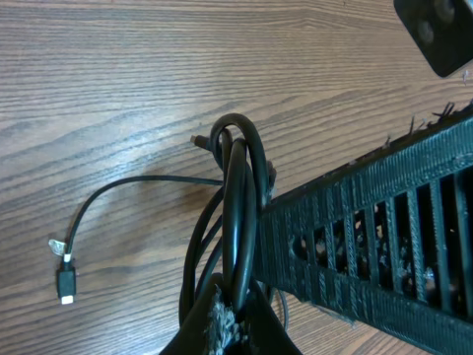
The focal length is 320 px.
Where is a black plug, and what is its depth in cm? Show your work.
Position in the image: (67, 270)
Opposite edges: (66, 262), (66, 304)
Span in pixels = 304 - 262 = 42 px
Physical span ≈ 3.1 cm
Depth = focal length × physical span / span in pixels = 320 × 3.1 / 42 = 23.6 cm
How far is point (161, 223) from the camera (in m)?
0.28
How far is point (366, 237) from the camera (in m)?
0.08
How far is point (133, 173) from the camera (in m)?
0.27
